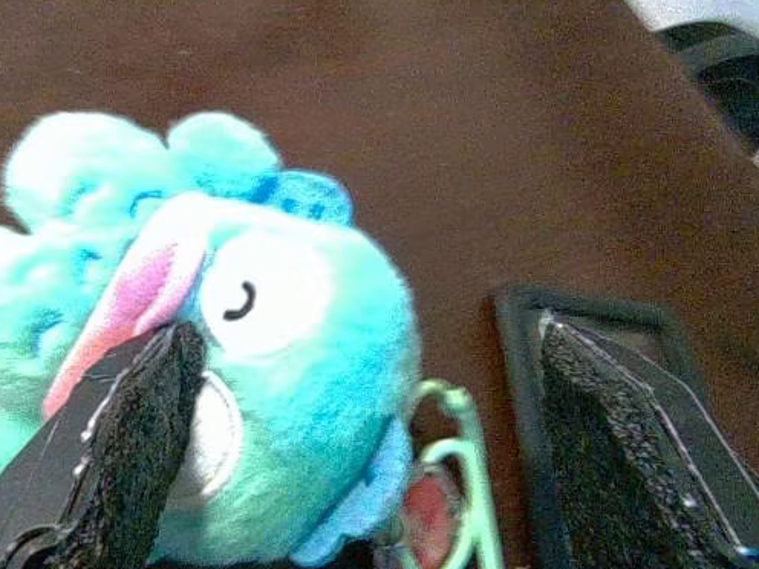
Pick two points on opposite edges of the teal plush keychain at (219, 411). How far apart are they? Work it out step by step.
True span: about 8.1 cm
Edges: (177, 559), (288, 171)
Span in the image = sqrt((288 - 177)^2 + (559 - 171)^2) = 404 px
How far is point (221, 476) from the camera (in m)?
0.103
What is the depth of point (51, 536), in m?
0.063
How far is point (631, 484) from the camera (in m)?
0.075
